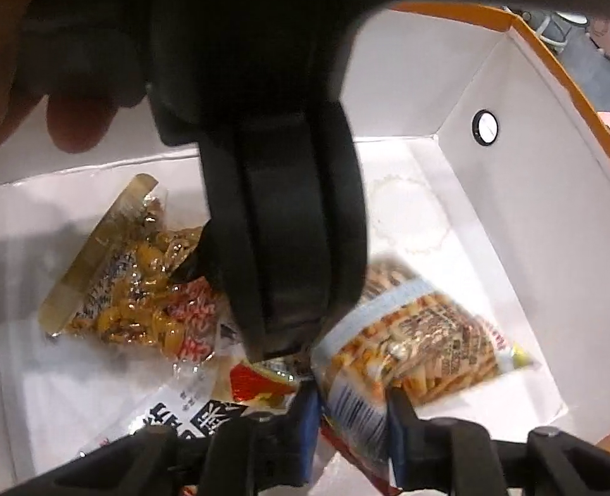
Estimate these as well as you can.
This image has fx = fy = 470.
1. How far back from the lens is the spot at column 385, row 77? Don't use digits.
two hundred sixty-three millimetres
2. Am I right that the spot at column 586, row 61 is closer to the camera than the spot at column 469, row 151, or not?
no
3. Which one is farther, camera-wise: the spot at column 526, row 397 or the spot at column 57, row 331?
the spot at column 526, row 397
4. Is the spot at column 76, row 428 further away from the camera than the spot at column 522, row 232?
no
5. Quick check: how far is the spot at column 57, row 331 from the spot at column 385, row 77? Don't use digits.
two hundred twenty-five millimetres
